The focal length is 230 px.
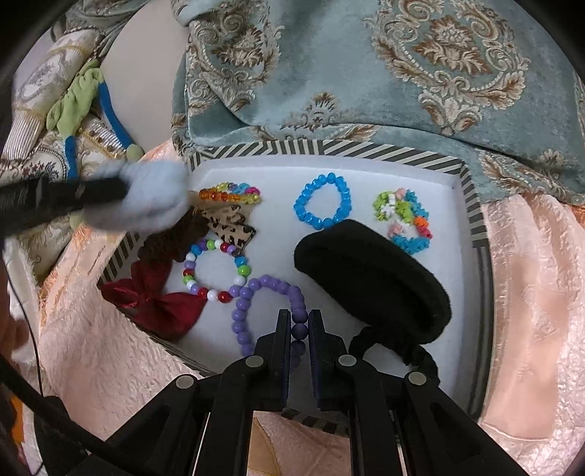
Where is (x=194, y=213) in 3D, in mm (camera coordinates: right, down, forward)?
(-104, -48, 216)

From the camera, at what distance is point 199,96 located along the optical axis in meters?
0.281

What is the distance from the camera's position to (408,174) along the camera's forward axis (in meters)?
0.197

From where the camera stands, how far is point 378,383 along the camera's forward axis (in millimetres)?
64

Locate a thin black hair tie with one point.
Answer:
(413, 355)

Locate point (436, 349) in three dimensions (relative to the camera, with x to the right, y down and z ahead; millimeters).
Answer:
(89, 57, 113)

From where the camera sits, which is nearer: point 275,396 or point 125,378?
point 275,396

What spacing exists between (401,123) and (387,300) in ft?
0.735

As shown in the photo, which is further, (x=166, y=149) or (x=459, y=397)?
(x=166, y=149)

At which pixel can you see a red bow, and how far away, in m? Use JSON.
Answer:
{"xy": [157, 297], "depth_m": 0.172}

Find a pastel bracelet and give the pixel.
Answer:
(402, 216)

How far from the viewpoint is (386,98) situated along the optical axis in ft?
0.666

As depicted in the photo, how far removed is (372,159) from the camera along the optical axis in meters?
0.203

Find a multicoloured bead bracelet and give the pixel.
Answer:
[216,271]

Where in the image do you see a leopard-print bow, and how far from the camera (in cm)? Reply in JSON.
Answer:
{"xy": [230, 227], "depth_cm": 19.9}

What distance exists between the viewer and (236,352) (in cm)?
14.6

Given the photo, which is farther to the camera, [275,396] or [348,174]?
[348,174]

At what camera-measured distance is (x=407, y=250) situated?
156 millimetres

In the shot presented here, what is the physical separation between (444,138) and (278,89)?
9.47 inches

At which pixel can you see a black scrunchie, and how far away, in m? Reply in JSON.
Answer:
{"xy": [372, 282], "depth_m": 0.123}

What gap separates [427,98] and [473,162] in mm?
92

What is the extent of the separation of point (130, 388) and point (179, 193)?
17.7cm

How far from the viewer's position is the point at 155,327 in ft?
0.452
